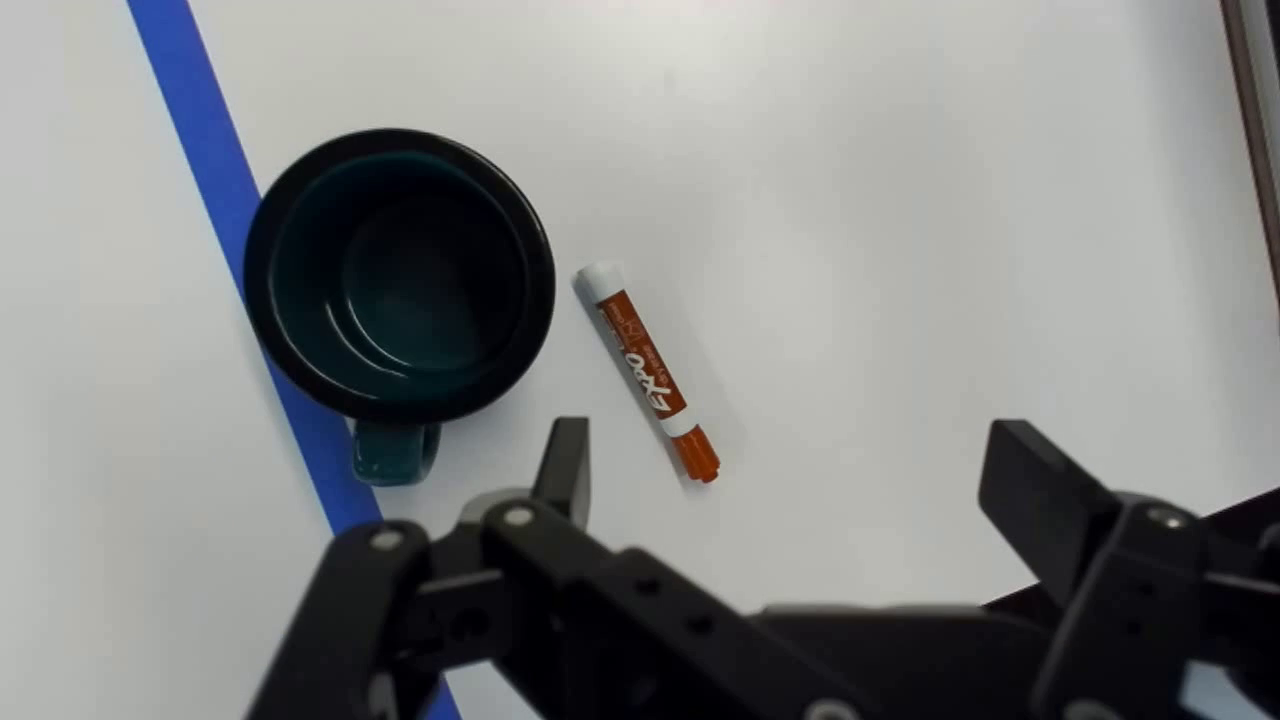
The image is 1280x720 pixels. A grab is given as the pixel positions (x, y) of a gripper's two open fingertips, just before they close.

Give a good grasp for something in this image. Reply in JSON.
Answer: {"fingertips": [[600, 418], [702, 334]]}

